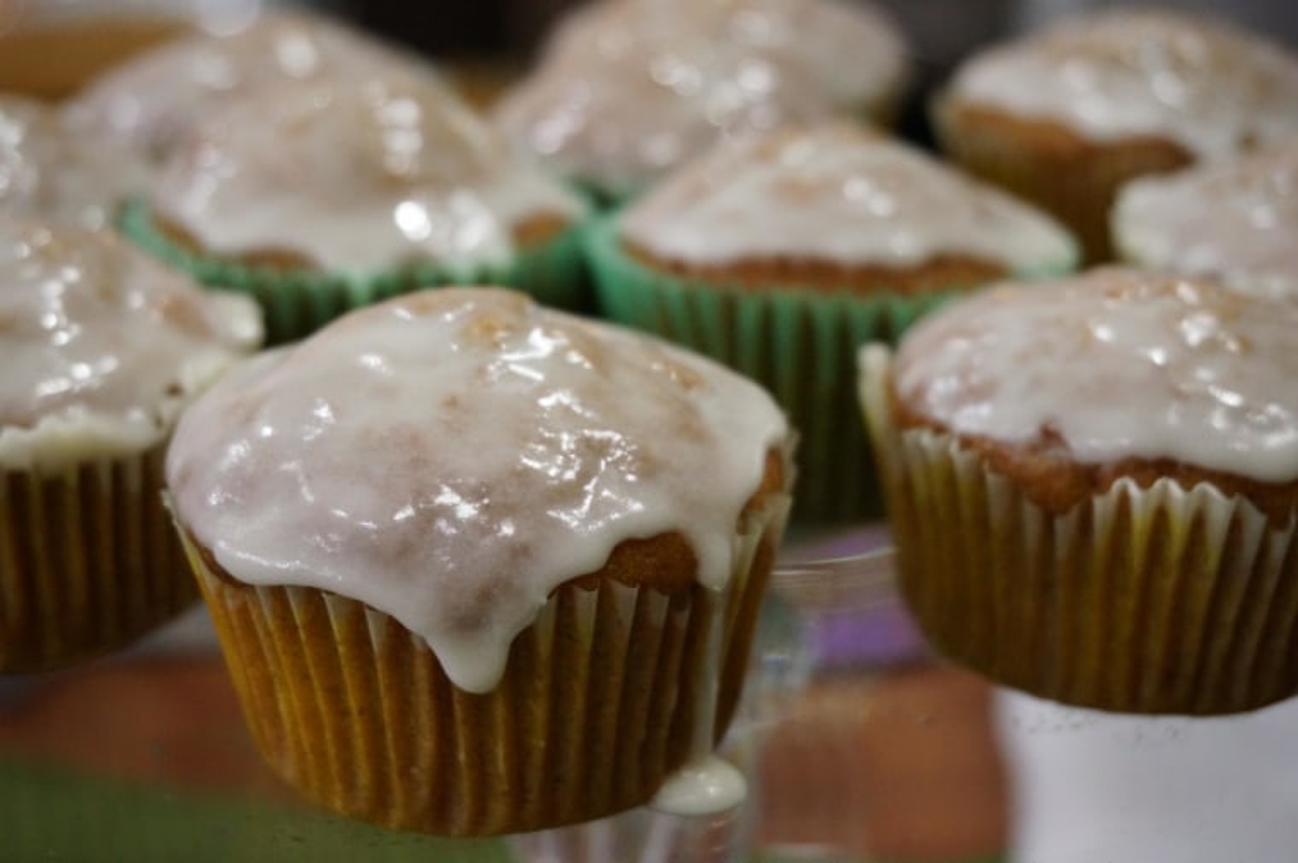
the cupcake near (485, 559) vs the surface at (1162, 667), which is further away surface at (1162, 667)
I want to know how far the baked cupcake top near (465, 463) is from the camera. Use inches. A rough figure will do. 10
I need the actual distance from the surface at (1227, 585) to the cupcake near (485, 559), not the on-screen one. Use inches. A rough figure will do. 4
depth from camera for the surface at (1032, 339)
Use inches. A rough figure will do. 11
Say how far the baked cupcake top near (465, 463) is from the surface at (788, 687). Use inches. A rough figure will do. 3
